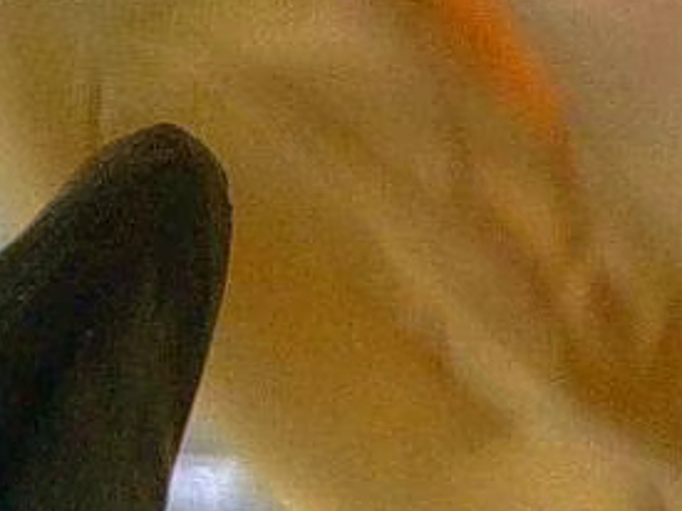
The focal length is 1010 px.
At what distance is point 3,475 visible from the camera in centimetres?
6.4

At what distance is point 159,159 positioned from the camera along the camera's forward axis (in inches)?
3.74

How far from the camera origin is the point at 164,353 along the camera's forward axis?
8.9 cm

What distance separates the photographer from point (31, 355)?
7.0cm

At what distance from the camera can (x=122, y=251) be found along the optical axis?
81mm

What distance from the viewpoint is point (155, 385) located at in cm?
8.6

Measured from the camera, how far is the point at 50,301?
2.94 inches

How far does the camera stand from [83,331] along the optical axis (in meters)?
0.073
